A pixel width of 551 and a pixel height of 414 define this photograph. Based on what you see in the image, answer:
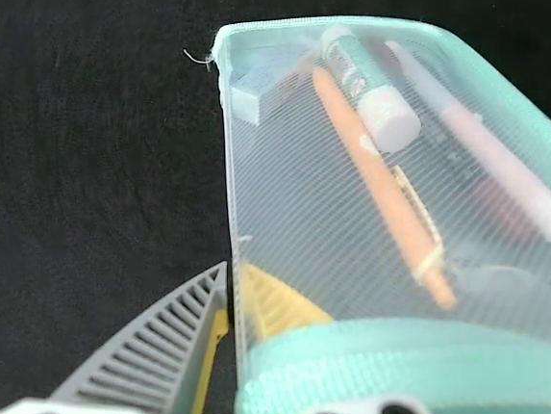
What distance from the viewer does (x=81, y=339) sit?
270 millimetres

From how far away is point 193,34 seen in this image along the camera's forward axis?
25.2 cm

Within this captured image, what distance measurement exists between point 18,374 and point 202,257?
0.463 feet

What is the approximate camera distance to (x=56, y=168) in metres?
0.260

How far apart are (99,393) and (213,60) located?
206 mm

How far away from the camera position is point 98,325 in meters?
0.269

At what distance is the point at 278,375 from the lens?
0.276ft

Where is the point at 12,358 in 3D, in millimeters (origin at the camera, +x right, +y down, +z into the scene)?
(-166, 96, 272)

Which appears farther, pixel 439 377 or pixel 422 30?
pixel 422 30

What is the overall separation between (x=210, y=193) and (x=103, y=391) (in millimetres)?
181

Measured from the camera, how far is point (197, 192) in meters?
0.259

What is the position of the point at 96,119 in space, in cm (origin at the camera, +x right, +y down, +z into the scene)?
(-10.6, -5.2, 25.7)

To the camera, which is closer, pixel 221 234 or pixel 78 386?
pixel 78 386

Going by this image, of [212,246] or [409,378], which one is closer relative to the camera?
[409,378]

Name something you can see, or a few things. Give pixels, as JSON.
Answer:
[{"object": "pink pen", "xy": [497, 163]}, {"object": "orange pen", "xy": [382, 193]}, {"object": "white-capped glue stick", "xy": [366, 81]}]

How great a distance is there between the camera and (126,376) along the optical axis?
0.088 m

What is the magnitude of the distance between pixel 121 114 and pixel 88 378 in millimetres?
199

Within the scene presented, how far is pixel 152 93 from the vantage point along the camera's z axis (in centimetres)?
25.5
